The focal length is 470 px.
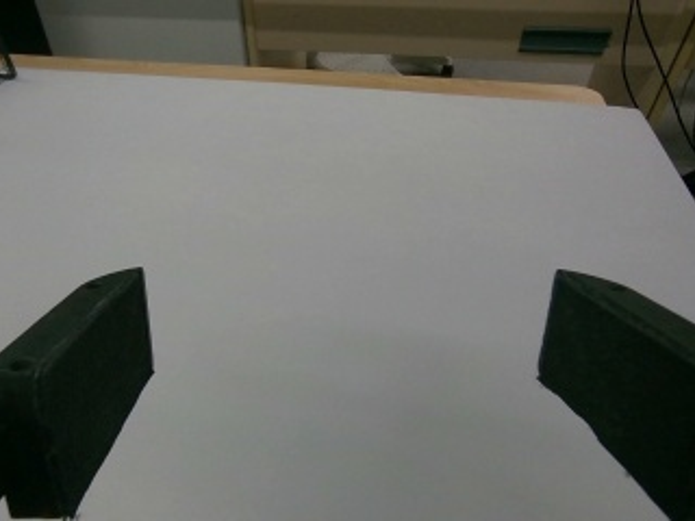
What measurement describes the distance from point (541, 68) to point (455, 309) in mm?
1447

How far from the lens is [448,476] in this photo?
0.533 ft

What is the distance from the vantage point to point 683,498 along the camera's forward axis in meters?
0.075

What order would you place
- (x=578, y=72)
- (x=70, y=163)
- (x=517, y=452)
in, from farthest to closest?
(x=578, y=72), (x=70, y=163), (x=517, y=452)

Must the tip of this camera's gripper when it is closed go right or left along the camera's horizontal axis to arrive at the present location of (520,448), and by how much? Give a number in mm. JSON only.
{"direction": "right", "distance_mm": 62}

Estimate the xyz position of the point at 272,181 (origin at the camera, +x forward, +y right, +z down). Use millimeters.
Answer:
(306, -49, -52)

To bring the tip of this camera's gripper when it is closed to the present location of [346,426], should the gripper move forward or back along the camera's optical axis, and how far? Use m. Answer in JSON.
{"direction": "forward", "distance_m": 0.062}

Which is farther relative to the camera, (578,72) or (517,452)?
(578,72)

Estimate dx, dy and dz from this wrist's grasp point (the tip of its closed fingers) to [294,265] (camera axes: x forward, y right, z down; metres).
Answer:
(0.130, -0.026, -0.004)

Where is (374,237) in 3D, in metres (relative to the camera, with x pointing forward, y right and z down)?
(0.263, 0.014, -0.013)

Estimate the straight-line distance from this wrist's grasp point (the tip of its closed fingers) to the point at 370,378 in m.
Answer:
0.090

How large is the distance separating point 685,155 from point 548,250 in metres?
1.785

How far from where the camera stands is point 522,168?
1.065 ft

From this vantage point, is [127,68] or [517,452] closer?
[517,452]

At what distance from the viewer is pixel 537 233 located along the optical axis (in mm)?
270

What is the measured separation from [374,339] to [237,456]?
7.5cm

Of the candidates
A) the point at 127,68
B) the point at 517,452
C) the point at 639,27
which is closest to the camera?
the point at 517,452

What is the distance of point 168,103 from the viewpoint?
0.408m

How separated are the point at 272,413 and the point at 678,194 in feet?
0.921

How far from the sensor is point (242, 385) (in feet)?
0.611

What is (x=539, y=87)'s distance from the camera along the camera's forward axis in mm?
499

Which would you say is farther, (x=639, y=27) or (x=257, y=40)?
(x=257, y=40)

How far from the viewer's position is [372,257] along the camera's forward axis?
9.83 inches

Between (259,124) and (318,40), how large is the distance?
1.197 meters

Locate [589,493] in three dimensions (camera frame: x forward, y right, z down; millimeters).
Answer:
(161, 78, 76)

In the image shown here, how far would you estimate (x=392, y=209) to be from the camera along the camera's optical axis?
0.284 metres

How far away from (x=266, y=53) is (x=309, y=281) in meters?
1.462
